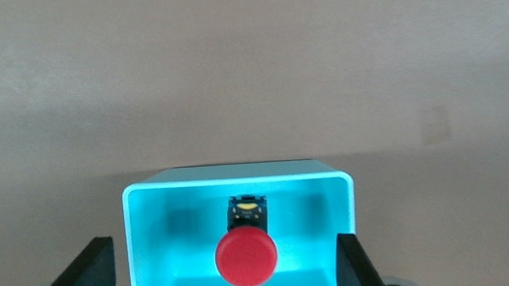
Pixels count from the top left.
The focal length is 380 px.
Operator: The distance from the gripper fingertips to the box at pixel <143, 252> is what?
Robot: 4.4 inches from the fingertips.
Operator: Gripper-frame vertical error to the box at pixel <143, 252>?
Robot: It's 1.8 inches down in the gripper's frame.
